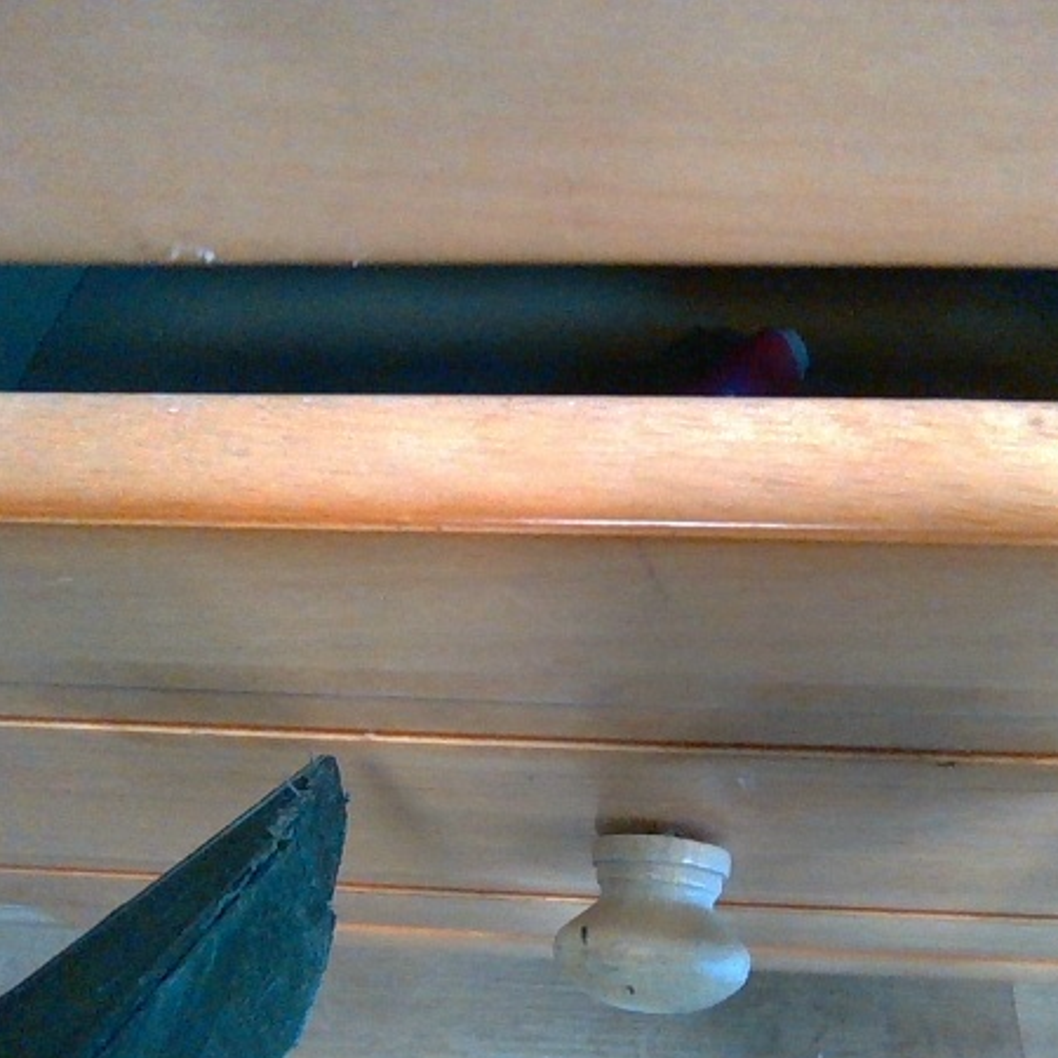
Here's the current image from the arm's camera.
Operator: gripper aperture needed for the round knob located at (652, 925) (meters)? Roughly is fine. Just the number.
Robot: 0.02
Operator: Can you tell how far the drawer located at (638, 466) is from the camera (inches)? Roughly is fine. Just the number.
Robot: 3
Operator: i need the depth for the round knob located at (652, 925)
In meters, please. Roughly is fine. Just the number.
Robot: 0.12
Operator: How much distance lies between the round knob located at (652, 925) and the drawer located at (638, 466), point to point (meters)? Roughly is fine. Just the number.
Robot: 0.07
